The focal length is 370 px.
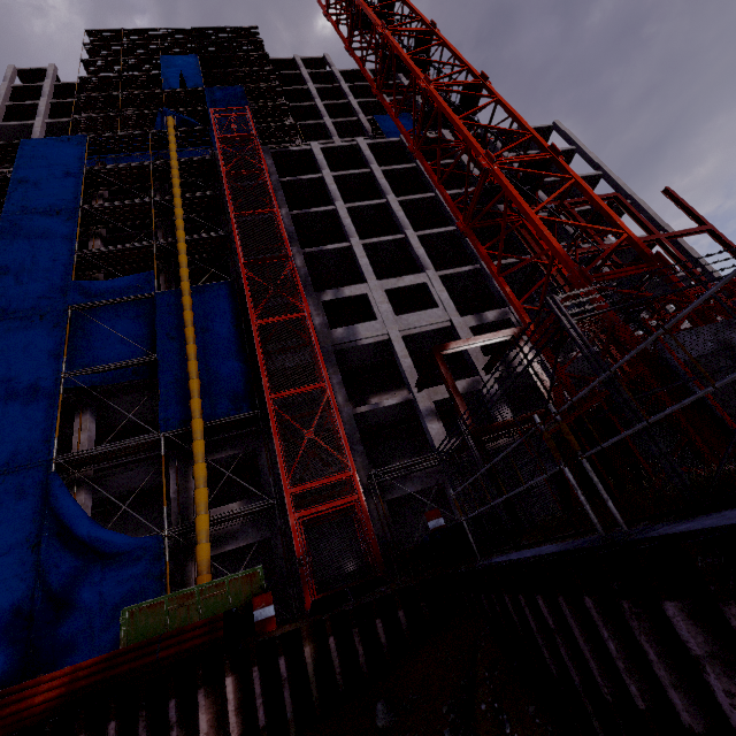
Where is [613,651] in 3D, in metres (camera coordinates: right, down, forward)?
(2.26, 2.61, 3.38)

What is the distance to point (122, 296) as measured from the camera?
18828 millimetres

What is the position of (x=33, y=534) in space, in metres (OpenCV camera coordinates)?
(-11.98, 5.96, 13.20)

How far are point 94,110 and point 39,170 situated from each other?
80.5 feet

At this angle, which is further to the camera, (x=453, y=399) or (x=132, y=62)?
(x=132, y=62)

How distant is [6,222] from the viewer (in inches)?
822

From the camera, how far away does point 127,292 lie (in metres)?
18.9

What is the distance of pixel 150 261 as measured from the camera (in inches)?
871

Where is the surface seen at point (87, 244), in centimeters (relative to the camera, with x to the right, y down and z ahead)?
(-1800, -795, 2366)

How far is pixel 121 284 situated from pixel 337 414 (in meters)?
13.8

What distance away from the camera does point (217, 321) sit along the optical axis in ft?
60.8

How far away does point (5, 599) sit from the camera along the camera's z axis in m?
12.2

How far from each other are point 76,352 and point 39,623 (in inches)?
436

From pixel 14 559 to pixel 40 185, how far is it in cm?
2193

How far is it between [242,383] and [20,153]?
23703 mm

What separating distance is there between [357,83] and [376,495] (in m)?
50.5

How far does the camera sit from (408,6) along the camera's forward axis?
17.7 meters

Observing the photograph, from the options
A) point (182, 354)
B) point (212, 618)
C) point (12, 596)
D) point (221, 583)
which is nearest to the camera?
point (212, 618)

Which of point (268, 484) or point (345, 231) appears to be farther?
point (345, 231)

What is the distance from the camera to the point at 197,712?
6.73 meters

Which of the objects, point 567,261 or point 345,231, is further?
point 345,231

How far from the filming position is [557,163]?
1152 centimetres

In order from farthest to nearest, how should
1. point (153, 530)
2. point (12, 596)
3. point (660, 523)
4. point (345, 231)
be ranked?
point (345, 231), point (153, 530), point (12, 596), point (660, 523)
